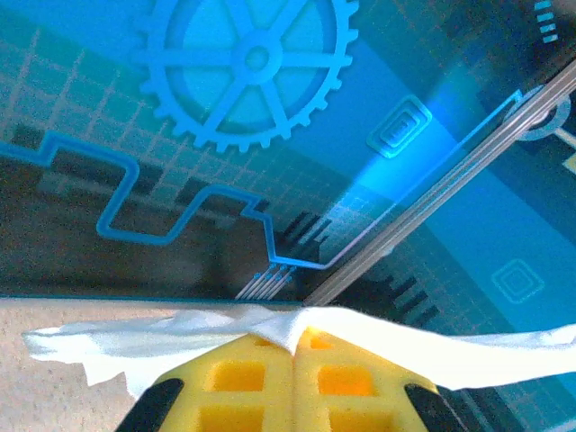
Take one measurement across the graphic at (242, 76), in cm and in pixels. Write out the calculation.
Actual size ≈ 25.4 cm
Endpoints: (149, 76), (337, 76)
Apparent size = 337 − 149 = 188 px
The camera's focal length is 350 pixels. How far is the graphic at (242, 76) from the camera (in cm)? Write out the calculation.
Distance = focal length × actual size / apparent size = 350 × 25.4 / 188 = 47.3 cm
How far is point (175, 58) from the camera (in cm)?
39.3
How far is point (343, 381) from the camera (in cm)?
7.1
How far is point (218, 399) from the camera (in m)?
0.058
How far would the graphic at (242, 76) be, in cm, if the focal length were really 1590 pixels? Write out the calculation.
Distance = focal length × actual size / apparent size = 1590 × 25.4 / 188 = 214.8 cm
